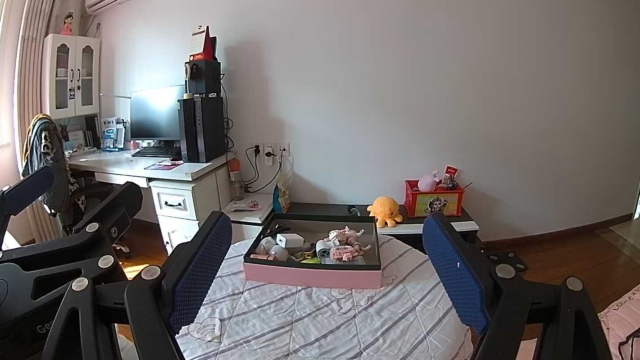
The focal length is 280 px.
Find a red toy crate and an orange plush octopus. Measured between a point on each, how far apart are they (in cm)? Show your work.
Red toy crate: at (434, 197), depth ≈ 146.2 cm
Orange plush octopus: at (387, 211), depth ≈ 141.8 cm
Difference across the image ≈ 29.0 cm
Depth difference = 146.2 − 141.8 = 4.4 cm
Distance = √(difference across the image² + depth difference²) = √(29.0² + 4.4²) = 29.3 cm
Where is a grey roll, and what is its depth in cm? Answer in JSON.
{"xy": [324, 249], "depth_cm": 57.1}
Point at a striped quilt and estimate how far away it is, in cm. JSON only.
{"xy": [312, 334], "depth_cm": 37.4}
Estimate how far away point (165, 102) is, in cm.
162.7
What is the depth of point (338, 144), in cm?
169.7
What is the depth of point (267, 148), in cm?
174.6
